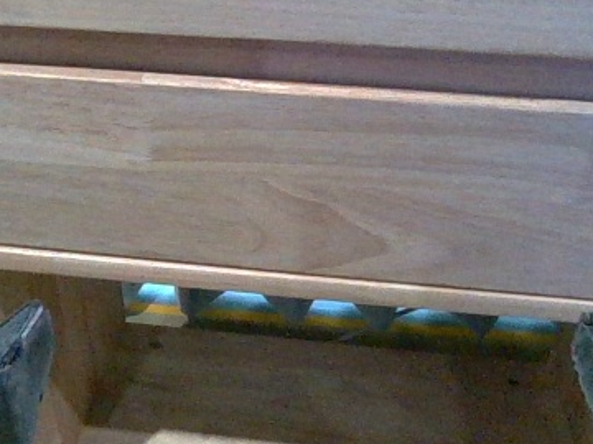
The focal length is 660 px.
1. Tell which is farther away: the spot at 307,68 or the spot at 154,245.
spot at 154,245
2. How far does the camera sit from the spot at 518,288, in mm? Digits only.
436
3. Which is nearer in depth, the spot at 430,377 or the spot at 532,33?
spot at 532,33
